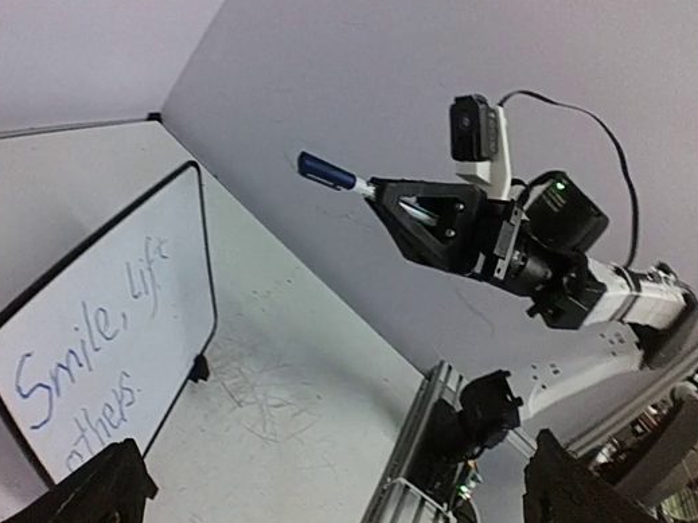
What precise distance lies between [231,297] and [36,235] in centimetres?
27.7

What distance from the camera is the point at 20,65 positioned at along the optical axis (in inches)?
19.25

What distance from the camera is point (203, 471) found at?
16.11 inches

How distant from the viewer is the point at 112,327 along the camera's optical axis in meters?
0.298

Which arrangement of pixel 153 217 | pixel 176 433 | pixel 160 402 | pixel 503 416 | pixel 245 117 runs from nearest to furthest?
1. pixel 153 217
2. pixel 160 402
3. pixel 176 433
4. pixel 503 416
5. pixel 245 117

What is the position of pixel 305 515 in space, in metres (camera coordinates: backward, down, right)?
(-0.441, 0.274, -0.045)

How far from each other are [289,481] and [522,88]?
624 mm

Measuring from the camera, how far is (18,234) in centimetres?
44.2

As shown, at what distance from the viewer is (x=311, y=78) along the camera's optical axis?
2.427 ft

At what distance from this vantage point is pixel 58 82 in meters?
0.578

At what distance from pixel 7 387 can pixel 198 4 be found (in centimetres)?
73.9

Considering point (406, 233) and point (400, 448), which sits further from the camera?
point (400, 448)

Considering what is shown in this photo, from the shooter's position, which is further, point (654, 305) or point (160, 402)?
point (654, 305)

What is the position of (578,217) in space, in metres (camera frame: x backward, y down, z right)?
(-0.362, -0.037, 0.199)

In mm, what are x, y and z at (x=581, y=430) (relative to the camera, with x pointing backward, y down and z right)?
(-740, 318, 432)

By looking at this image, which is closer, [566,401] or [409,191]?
[409,191]

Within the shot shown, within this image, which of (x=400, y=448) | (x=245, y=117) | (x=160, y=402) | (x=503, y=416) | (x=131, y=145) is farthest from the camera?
(x=245, y=117)

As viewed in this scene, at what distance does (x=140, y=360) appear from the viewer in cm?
34.4

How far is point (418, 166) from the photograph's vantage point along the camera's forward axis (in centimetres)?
72.1

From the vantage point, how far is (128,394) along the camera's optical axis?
328 millimetres

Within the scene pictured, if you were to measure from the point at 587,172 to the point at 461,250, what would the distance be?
0.426 m

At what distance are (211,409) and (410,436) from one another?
30.2 cm

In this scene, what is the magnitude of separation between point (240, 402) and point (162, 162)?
453 millimetres
